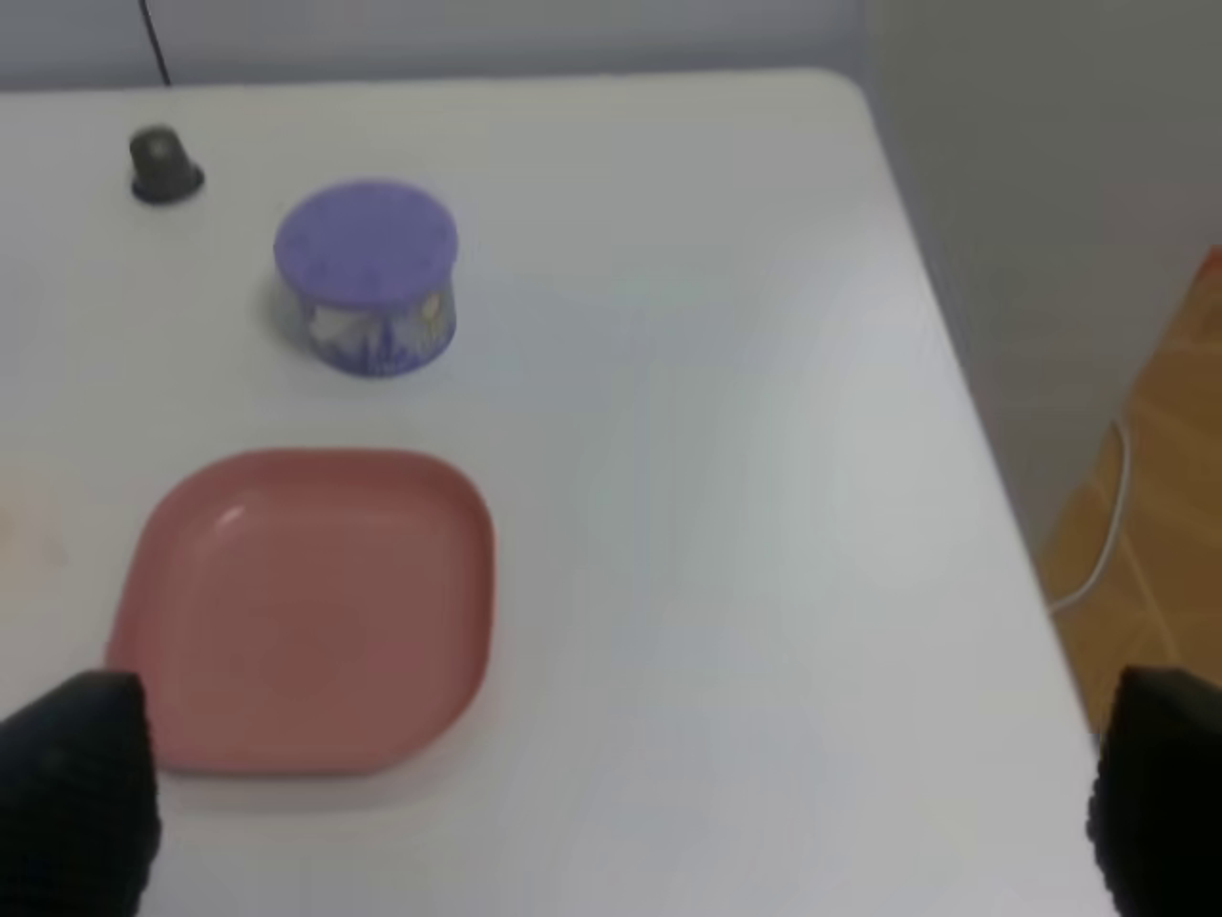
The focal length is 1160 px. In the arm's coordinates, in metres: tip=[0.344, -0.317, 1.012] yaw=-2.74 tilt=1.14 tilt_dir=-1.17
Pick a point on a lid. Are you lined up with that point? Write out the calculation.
Lid: pixel (363, 247)
Where the gripper would land if lowered vertically: below the picture
Offset right in the picture ≈ -0.094 m
Offset up in the picture ≈ 0.343 m
Picture right, in the arm's axes = (cos(yaw), sin(yaw)) = (cos(-2.74), sin(-2.74)) = (-0.920, -0.391)
Picture up, in the arm's axes = (-sin(yaw), cos(yaw)) = (0.391, -0.920)
Move = offset right × picture right + offset up × picture up = -0.094 × (-0.920, -0.391) + 0.343 × (0.391, -0.920) = (0.221, -0.279) m
New position = tip + move = (0.344, -0.317) + (0.221, -0.279) = (0.565, -0.596) m
Distance to move = √(0.221² + (-0.279)²) = 0.356 m
Lined up (within 0.02 m)? 0.356 ≥ 0.02, so no
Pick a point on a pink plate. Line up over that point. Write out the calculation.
Pink plate: pixel (302, 625)
Where the gripper would land if lowered vertically: below the picture
Offset right in the picture ≈ -0.104 m
Offset up in the picture ≈ 0.194 m
Picture right, in the arm's axes = (cos(yaw), sin(yaw)) = (cos(-2.74), sin(-2.74)) = (-0.920, -0.391)
Picture up, in the arm's axes = (-sin(yaw), cos(yaw)) = (0.391, -0.920)
Move = offset right × picture right + offset up × picture up = -0.104 × (-0.920, -0.391) + 0.194 × (0.391, -0.920) = (0.172, -0.138) m
New position = tip + move = (0.344, -0.317) + (0.172, -0.138) = (0.516, -0.455) m
Distance to move = √(0.172² + (-0.138)²) = 0.221 m
Lined up before moving (within 0.02 m)? 0.221 ≥ 0.02, so no
